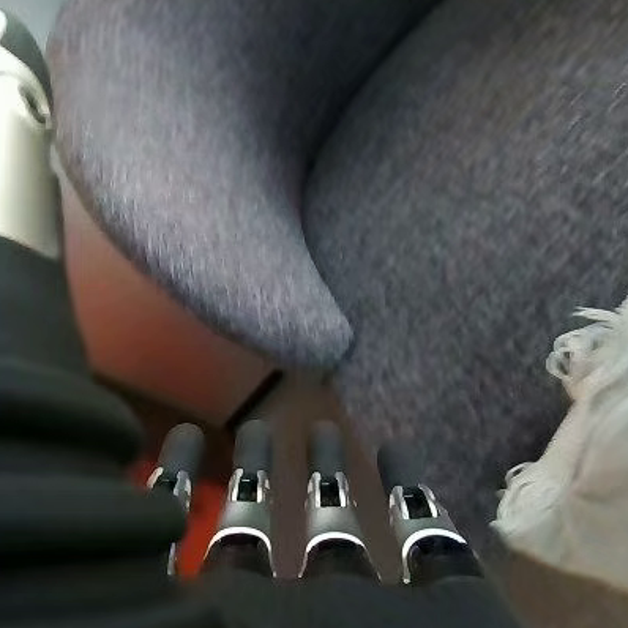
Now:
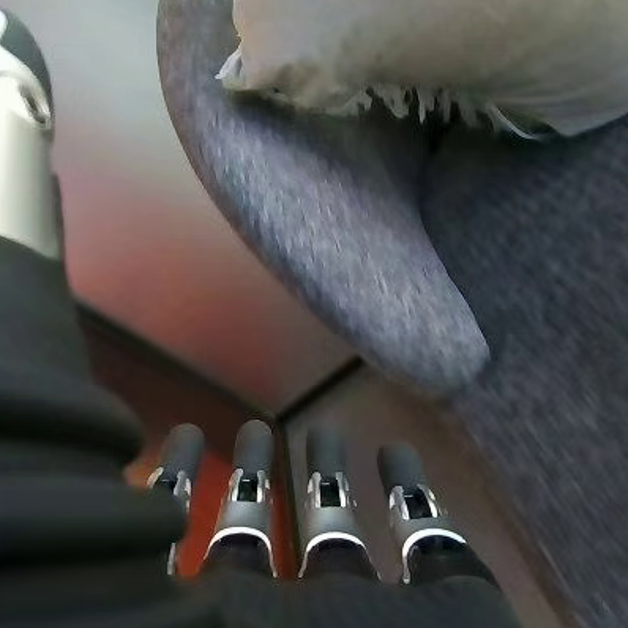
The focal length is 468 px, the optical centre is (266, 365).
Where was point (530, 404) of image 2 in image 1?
[379, 371]
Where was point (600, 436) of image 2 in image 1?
[421, 387]
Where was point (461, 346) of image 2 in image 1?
[327, 333]
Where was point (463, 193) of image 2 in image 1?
[330, 205]
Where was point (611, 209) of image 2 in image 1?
[425, 209]
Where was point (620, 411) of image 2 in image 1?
[432, 365]
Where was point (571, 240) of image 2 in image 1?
[401, 237]
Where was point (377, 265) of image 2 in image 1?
[250, 279]
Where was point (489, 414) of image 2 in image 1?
[354, 383]
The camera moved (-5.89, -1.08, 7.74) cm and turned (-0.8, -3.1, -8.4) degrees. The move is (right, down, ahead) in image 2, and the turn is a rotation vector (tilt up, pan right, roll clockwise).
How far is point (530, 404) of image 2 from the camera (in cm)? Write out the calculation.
Match in image 1: (379, 371)
Lens distortion: small
With the camera's turn undone = (379, 371) rotated by (0.8, 3.1, 8.4) degrees = (404, 383)
Disparity in x = 404 − 530 = -126 px
Pixels from centre = 404 − 266 = 138 px
Depth = (focal length × move right − pixels from centre × move ahead) / disparity = (468 × (-5.89) − 138 × 7.74) / (-126) = (-2756.52 − 1068.12) / (-126) = -3824.64 / (-126) = 30.4 cm
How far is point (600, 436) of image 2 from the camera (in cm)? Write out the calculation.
Match in image 1: (421, 387)
Lens distortion: small
With the camera's turn undone = (421, 387) rotated by (0.8, 3.1, 8.4) degrees = (445, 406)
Disparity in x = 445 − 600 = -155 px
Pixels from centre = 445 − 266 = 179 px
Depth = (focal length × move right − pixels from centre × move ahead) / disparity = (468 × (-5.89) − 179 × 7.74) / (-155) = (-2756.52 − 1385.46) / (-155) = -4141.98 / (-155) = 26.7 cm
